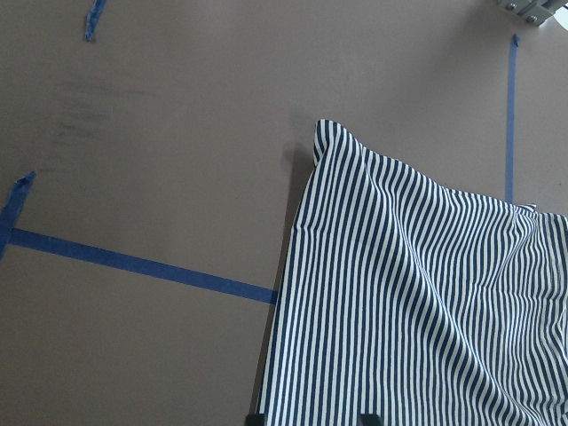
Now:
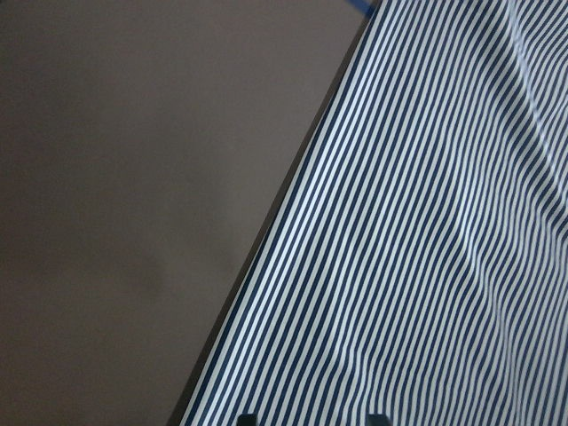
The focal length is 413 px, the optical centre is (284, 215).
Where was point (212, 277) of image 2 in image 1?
out of view
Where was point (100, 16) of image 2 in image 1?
out of view
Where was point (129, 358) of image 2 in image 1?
out of view
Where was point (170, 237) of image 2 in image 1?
out of view
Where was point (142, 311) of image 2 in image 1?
out of view
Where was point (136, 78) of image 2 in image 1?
out of view
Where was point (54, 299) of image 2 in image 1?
out of view
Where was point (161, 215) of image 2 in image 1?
out of view
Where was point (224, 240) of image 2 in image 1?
out of view
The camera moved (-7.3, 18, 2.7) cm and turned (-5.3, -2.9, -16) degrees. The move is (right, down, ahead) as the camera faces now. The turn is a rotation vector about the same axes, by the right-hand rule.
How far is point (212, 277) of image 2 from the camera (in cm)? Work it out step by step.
In image 1: out of view, so can't triangulate
Estimated depth ≈ 23.0 cm
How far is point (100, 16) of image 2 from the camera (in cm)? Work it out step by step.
In image 1: out of view, so can't triangulate
Estimated depth ≈ 21.7 cm
